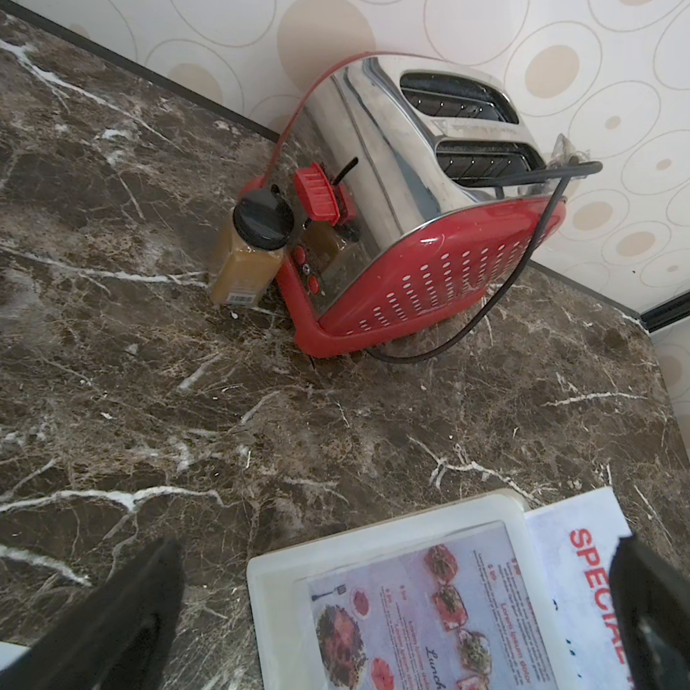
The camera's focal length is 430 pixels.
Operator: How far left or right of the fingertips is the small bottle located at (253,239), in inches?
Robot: Approximately 4.0 in left.
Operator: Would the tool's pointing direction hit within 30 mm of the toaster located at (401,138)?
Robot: no
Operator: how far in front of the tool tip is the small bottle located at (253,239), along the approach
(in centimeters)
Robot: Approximately 23.9 cm.
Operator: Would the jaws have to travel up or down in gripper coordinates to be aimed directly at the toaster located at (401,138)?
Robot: You'd move up.
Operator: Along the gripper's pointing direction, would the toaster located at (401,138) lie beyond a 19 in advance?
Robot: no
